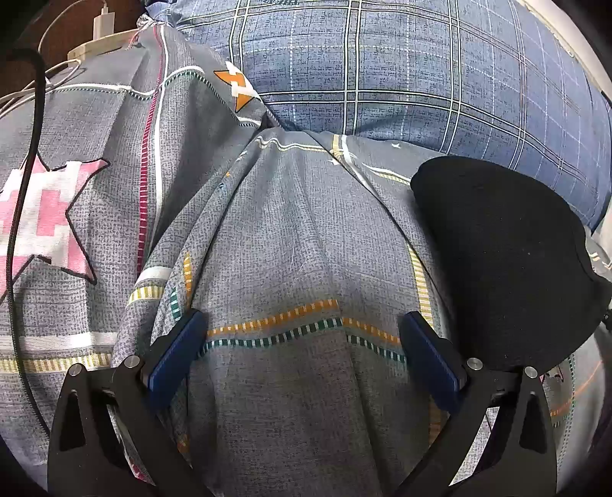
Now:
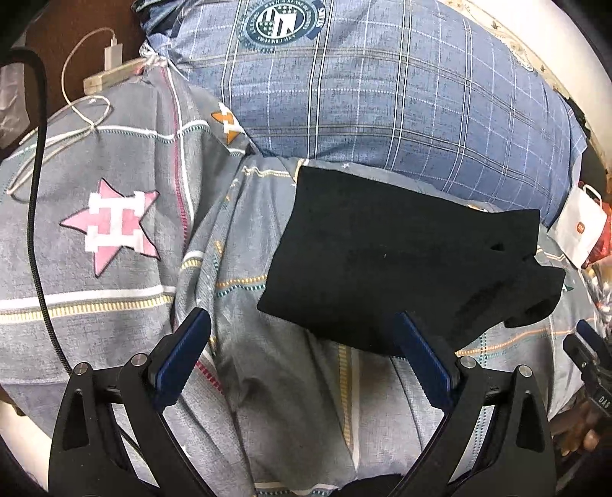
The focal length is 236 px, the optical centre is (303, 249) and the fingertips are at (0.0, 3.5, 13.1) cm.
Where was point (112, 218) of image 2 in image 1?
[24, 205]
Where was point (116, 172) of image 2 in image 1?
[55, 137]
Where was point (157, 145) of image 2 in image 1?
[126, 100]
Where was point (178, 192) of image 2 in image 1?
[143, 163]
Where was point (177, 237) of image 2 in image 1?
[126, 239]
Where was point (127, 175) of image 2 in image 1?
[69, 140]
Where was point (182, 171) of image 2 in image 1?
[155, 130]
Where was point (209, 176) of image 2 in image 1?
[203, 146]
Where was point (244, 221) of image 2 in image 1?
[253, 213]
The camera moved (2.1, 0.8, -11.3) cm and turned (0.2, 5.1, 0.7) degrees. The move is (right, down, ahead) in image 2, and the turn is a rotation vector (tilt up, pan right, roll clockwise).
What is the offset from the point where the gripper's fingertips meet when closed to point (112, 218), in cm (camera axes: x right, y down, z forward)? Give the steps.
Match in image 1: (24, 205)
Lens distortion: too large to triangulate
Estimated depth ≈ 15.2 cm
Right of the camera ≈ -16.4 cm
Down from the camera ≈ -2.7 cm
Offset = (right, down, depth) - fingertips = (-16.4, -2.7, 15.2) - (0.0, 3.5, 13.1) = (-16.4, -6.2, 2.1) cm
Between the fingers? no
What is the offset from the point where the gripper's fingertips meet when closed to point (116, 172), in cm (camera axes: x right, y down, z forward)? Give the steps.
Match in image 1: (55, 137)
Lens distortion: too large to triangulate
Estimated depth ≈ 16.8 cm
Right of the camera ≈ -18.3 cm
Down from the camera ≈ -7.6 cm
Offset = (right, down, depth) - fingertips = (-18.3, -7.6, 16.8) - (0.0, 3.5, 13.1) = (-18.3, -11.1, 3.7) cm
Between the fingers? no
